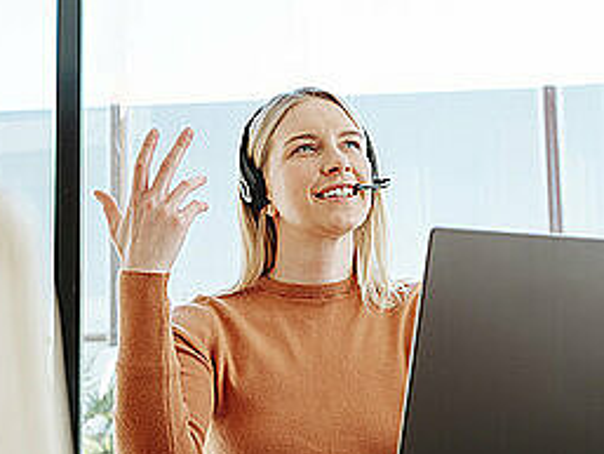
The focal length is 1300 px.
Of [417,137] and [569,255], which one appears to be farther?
[417,137]

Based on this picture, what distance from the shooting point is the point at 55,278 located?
2643mm

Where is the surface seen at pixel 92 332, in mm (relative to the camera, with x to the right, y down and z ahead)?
(-427, 216, 2650)

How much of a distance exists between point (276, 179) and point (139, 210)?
1.75 ft

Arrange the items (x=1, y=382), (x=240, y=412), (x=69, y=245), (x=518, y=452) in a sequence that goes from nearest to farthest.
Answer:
(x=1, y=382) < (x=518, y=452) < (x=240, y=412) < (x=69, y=245)

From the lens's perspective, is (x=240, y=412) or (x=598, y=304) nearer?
(x=598, y=304)

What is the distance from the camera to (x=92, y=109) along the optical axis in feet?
8.95

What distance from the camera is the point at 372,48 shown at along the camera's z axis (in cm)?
279

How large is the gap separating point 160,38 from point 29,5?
0.94ft

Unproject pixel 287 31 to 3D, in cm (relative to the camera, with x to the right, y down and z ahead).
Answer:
(-3, -42, 278)

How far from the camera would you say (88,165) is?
271 cm

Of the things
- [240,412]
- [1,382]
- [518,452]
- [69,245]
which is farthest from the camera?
[69,245]

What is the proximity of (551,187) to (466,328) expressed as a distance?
5.65 feet

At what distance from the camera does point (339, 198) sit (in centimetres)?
193

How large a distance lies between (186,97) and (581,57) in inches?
33.8

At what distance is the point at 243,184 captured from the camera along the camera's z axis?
206cm

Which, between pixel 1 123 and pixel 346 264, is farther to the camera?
pixel 1 123

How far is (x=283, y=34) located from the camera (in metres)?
2.78

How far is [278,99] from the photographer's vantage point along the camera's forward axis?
6.76 ft

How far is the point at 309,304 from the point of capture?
1.93 m

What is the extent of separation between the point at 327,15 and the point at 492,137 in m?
0.44

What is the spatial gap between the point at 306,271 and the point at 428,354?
0.89 meters

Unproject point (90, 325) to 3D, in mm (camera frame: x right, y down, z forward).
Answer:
(-432, 202, 2651)
